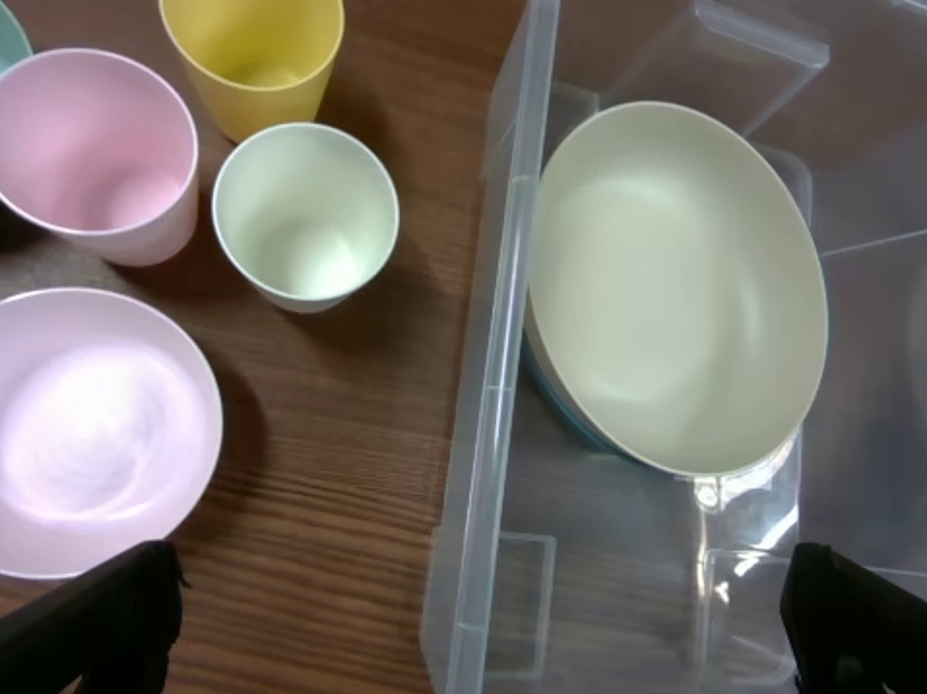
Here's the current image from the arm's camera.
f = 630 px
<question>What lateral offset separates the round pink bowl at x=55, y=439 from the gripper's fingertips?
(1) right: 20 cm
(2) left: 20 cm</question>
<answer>2</answer>
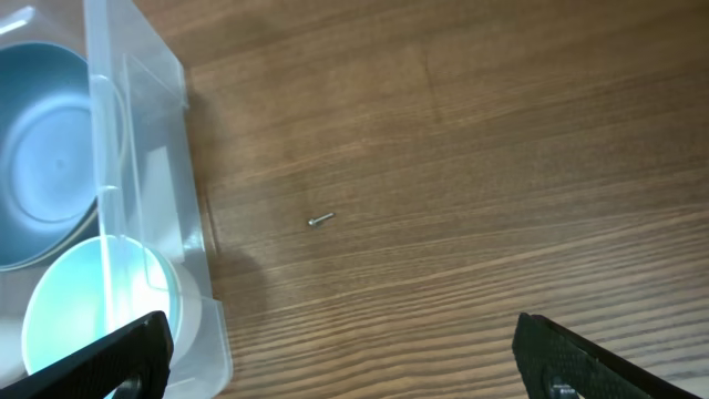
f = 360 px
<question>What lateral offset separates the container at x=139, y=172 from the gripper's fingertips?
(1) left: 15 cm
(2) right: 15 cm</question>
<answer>1</answer>
